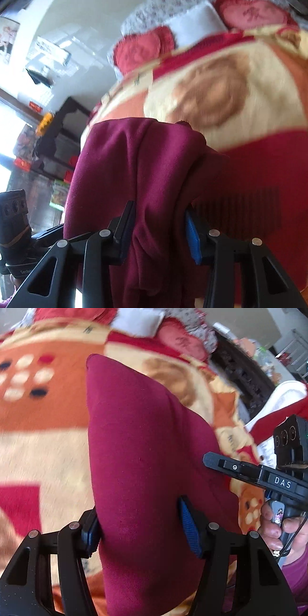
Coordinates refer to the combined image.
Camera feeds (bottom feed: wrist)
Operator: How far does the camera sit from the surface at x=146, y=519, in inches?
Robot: 3.6in from the camera.
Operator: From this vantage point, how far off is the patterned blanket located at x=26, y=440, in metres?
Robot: Close to 0.150m.
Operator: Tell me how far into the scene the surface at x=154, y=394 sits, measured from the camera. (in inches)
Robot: I'd estimate 5.7in.
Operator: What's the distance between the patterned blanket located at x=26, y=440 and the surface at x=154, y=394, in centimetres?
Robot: The distance is about 18.9cm.
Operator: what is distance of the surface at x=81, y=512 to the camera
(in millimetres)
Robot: 159mm, roughly.
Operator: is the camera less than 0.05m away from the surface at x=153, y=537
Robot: No.
